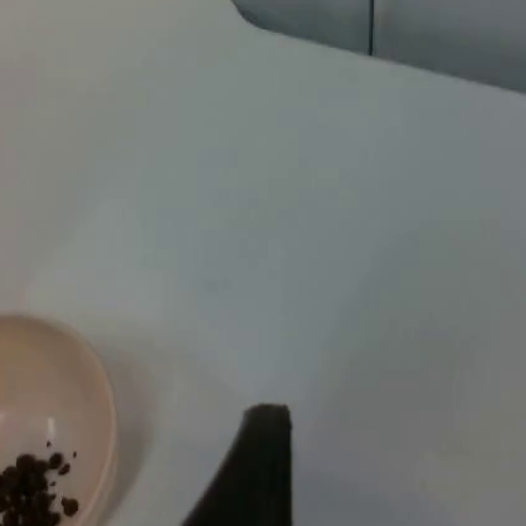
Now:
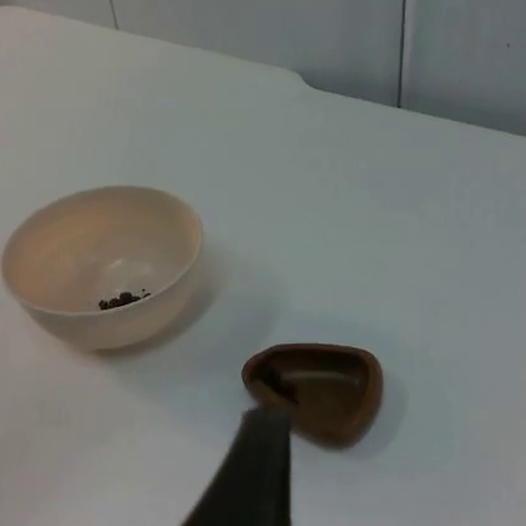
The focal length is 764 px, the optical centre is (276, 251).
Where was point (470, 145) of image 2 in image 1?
[477, 119]
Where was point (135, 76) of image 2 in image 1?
[1, 18]
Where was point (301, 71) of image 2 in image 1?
out of view
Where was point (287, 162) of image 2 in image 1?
[229, 174]
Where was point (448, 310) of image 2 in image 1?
[475, 444]
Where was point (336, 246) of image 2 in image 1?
[310, 330]
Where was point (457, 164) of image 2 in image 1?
[462, 158]
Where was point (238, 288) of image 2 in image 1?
[182, 425]
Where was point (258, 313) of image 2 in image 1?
[214, 473]
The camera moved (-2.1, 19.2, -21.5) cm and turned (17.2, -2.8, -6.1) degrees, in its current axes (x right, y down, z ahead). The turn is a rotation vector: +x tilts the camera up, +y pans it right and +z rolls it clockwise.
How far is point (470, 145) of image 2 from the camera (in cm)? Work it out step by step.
Same point in image 1: (477, 119)
Lens distortion: small
Without the rotation = (477, 119) rotated by (-17.2, 2.8, 6.1) degrees = (518, 374)
Parallax in y = 374 - 145 = 229 px
Pixels from centre = 374 - 251 = 123 px
Depth = (focal length · move down - pixels from centre · move ahead) / parallax = (764 · 19.2 - 123 · (-21.5)) / 229 = (14668.8 - (-2644.5)) / 229 = 17313.3 / 229 = 75.6 cm
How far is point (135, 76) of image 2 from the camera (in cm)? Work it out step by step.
Same point in image 1: (1, 18)
Lens distortion: small
Without the rotation = (1, 18) rotated by (-17.2, 2.8, 6.1) degrees = (67, 232)
Parallax in y = 232 - 76 = 156 px
Pixels from centre = 232 - 251 = -19 px
Depth = (focal length · move down - pixels from centre · move ahead) / parallax = (764 · 19.2 - (-19) · (-21.5)) / 156 = (14668.8 - 408.5) / 156 = 14260.3 / 156 = 91.4 cm
